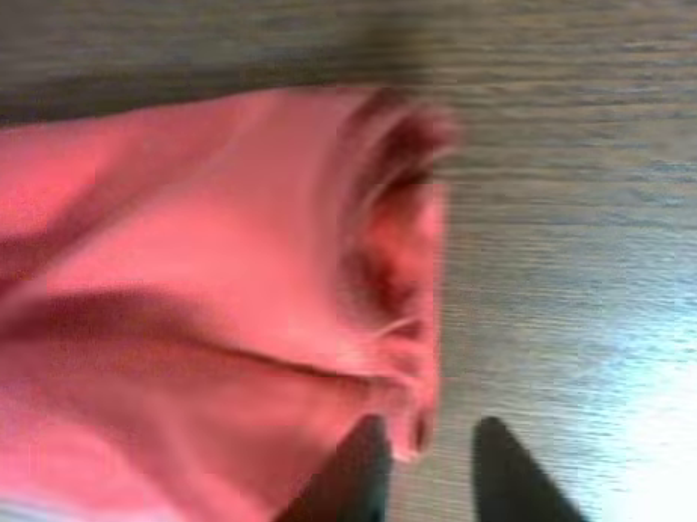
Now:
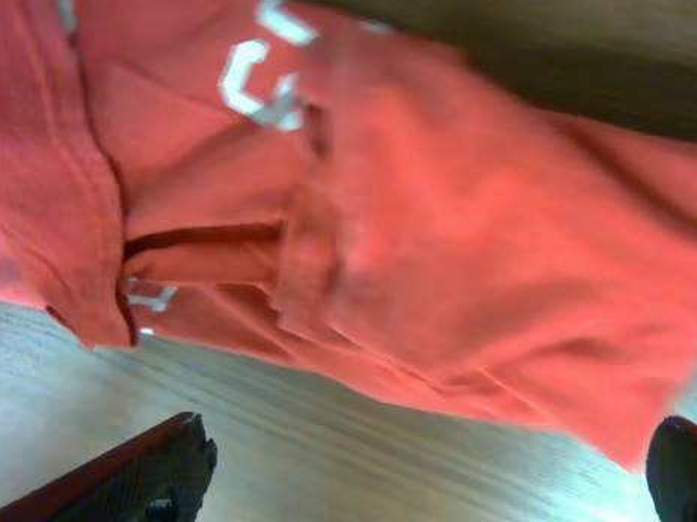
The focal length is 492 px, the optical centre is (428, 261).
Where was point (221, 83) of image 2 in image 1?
out of view
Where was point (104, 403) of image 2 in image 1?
out of view
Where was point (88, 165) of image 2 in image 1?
out of view
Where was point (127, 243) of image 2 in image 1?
out of view
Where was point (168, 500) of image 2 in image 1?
on the gripper
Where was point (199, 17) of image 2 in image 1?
out of view
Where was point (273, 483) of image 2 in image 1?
out of view
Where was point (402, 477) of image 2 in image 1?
out of view
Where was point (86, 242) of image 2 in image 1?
out of view
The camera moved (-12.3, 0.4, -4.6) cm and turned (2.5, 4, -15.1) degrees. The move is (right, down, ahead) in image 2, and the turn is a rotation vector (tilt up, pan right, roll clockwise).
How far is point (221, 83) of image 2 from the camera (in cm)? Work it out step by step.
In image 1: out of view, so can't triangulate
Estimated depth ≈ 20.1 cm
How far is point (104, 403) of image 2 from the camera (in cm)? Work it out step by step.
In image 1: out of view, so can't triangulate
Estimated depth ≈ 29.8 cm
